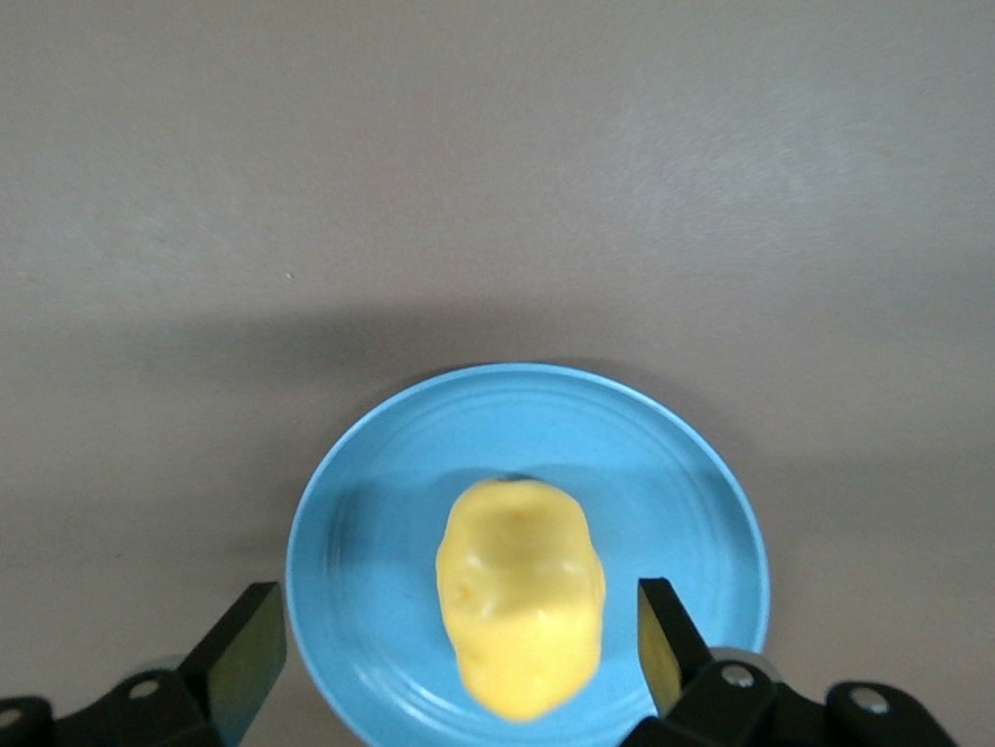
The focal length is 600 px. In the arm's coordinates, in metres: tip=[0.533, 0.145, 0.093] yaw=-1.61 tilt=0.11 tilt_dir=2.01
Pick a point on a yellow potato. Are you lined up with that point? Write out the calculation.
Yellow potato: at (520, 576)
Going straight down, the gripper lands at: (479, 533)
Offset right in the picture ≈ 0.014 m
Offset up in the picture ≈ -0.013 m
Picture right, in the arm's axes = (cos(yaw), sin(yaw)) = (cos(-1.61), sin(-1.61)) = (-0.039, -0.999)
Picture up, in the arm's axes = (-sin(yaw), cos(yaw)) = (0.999, -0.039)
Move = offset right × picture right + offset up × picture up = 0.014 × (-0.039, -0.999) + (-0.013) × (0.999, -0.039) = (-0.014, -0.013) m
Target = tip + move = (0.533, 0.145) + (-0.014, -0.013) = (0.519, 0.132) m
Distance to move = √((-0.014)² + (-0.013)²) = 0.019 m
Lined up (within 0.02 m)? 0.019 < 0.02, so yes
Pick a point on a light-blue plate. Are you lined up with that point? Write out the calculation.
Light-blue plate: at (669, 512)
Going straight down, the gripper lands at: (479, 533)
Offset right in the picture ≈ 0.071 m
Offset up in the picture ≈ -0.009 m, ignoring height (the point only appears above the landing spot because of the viewpoint)
Picture right, in the arm's axes = (cos(yaw), sin(yaw)) = (cos(-1.61), sin(-1.61)) = (-0.039, -0.999)
Picture up, in the arm's axes = (-sin(yaw), cos(yaw)) = (0.999, -0.039)
Move = offset right × picture right + offset up × picture up = 0.071 × (-0.039, -0.999) + (-0.009) × (0.999, -0.039) = (-0.012, -0.071) m
Target = tip + move = (0.533, 0.145) + (-0.012, -0.071) = (0.521, 0.074) m
Distance to move = √((-0.012)² + (-0.071)²) = 0.072 m
Lined up (within 0.02 m)? 0.072 ≥ 0.02, so no
